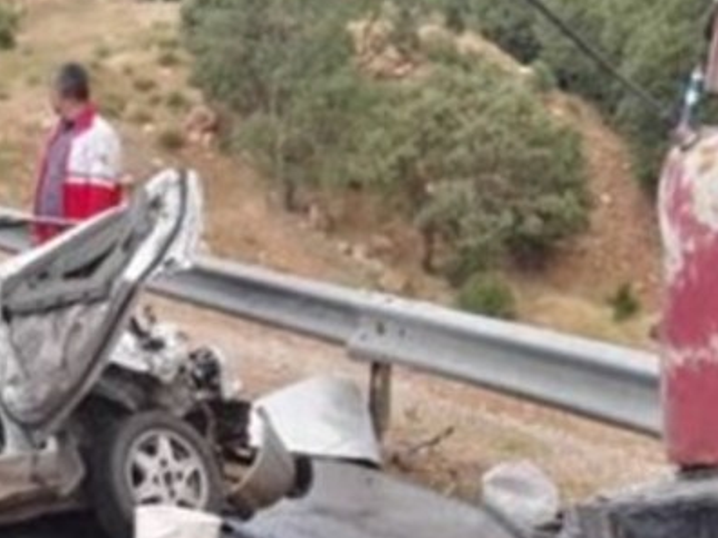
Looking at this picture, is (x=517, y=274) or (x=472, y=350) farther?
(x=517, y=274)

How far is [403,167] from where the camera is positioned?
1729 inches

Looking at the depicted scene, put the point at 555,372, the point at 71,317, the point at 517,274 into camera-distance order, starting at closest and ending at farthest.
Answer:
1. the point at 71,317
2. the point at 555,372
3. the point at 517,274

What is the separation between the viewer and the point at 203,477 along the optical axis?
6854mm

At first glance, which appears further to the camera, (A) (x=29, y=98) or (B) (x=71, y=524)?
(A) (x=29, y=98)

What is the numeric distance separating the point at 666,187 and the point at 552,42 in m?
54.0

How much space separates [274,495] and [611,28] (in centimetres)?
3468

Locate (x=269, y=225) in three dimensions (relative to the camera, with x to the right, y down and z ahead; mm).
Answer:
(-1935, -934, 40887)

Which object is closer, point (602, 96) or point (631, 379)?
point (631, 379)

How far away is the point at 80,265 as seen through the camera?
21.6ft

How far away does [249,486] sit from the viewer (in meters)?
7.04

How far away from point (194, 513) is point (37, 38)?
178ft

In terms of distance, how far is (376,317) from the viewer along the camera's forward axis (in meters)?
8.98

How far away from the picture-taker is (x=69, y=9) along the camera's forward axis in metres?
66.9

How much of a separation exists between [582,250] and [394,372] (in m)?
35.2

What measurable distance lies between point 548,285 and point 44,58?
58.2ft

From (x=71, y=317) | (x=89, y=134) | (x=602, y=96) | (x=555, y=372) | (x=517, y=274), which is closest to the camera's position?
(x=71, y=317)

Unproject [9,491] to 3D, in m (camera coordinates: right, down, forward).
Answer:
(-1.19, 0.76, 6.42)

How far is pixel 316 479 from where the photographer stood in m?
8.25

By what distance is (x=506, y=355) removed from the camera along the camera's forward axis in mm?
8145

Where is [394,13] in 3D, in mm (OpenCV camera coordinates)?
(904, -6705, 50355)

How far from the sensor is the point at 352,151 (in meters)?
43.5

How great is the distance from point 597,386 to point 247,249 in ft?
92.7
